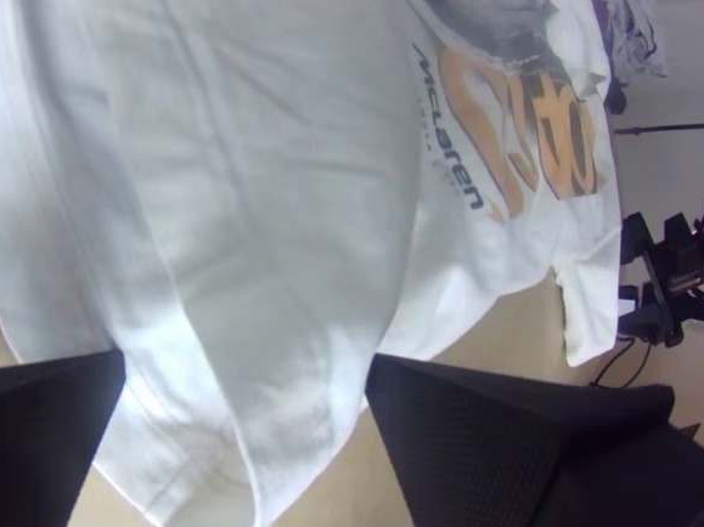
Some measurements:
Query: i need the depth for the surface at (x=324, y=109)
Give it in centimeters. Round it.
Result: 14 centimeters
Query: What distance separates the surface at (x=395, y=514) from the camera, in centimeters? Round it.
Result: 21 centimeters
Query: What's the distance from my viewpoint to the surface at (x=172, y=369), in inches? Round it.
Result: 4 inches
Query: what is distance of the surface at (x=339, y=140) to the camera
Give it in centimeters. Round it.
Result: 14 centimeters
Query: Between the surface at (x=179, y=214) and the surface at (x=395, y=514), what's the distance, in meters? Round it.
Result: 0.21 meters
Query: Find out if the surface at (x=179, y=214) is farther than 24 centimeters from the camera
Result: nope
